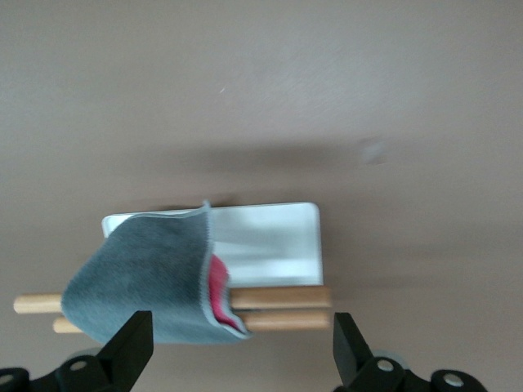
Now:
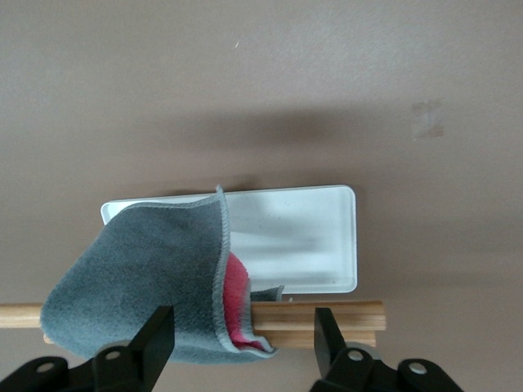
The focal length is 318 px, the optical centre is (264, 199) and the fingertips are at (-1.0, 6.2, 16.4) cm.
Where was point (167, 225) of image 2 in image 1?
[163, 231]
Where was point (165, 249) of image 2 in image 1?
[162, 248]
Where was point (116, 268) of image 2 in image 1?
[123, 262]
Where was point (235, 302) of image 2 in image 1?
[218, 286]
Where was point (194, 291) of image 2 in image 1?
[185, 277]
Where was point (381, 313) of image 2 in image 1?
[326, 291]
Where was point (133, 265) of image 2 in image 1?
[137, 260]
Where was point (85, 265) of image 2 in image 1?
[97, 261]
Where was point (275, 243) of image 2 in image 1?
[253, 250]
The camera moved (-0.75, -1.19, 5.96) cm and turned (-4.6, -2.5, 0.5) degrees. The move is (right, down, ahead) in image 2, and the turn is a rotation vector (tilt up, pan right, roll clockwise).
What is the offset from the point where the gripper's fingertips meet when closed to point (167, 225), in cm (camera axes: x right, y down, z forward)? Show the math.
In image 1: (163, 231)
Lens distortion: small
Without the rotation = (163, 231) rotated by (4.6, 2.5, -0.5) degrees = (179, 206)
Parallax in y = 206 − 225 = -19 px
Pixels from centre = 206 − 199 = 7 px
Depth = (focal length × move down − pixels from centre × move ahead) ÷ parallax = (318 × (-1.19) − 7 × 5.96) ÷ (-19) = (-378.42 − 41.72) ÷ (-19) = -420.14 ÷ (-19) = 22.1 cm
Right of the camera = (x − centre x) × depth ÷ focal length = (167 − 264) × 22.1 ÷ 318 = -6.7 cm
Down from the camera = (y − centre y) × depth ÷ focal length = (225 − 199) × 22.1 ÷ 318 = 1.8 cm
From the fingertips = (right, down, depth) − fingertips = (-6.7, 1.8, 22.1) − (-1.0, 6.2, 16.4) = (-5.7, -4.4, 5.7) cm
If I closed now, would that point be between the fingertips? no
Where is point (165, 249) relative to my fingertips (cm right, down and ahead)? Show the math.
In image 1: (162, 248)
Lens distortion: small
Without the rotation = (162, 248) rotated by (4.6, 2.5, -0.5) degrees = (178, 222)
Parallax in y = 222 − 249 = -27 px
Pixels from centre = 222 − 199 = 23 px
Depth = (focal length × move down − pixels from centre × move ahead) ÷ parallax = (318 × (-1.19) − 23 × 5.96) ÷ (-27) = (-378.42 − 137.08) ÷ (-27) = -515.5 ÷ (-27) = 19.1 cm
Right of the camera = (x − centre x) × depth ÷ focal length = (165 − 264) × 19.1 ÷ 318 = -5.9 cm
Down from the camera = (y − centre y) × depth ÷ focal length = (249 − 199) × 19.1 ÷ 318 = 3.0 cm
From the fingertips = (right, down, depth) − fingertips = (-5.9, 3.0, 19.1) − (-1.0, 6.2, 16.4) = (-4.9, -3.2, 2.7) cm
If I closed now, would that point be between the fingertips? no
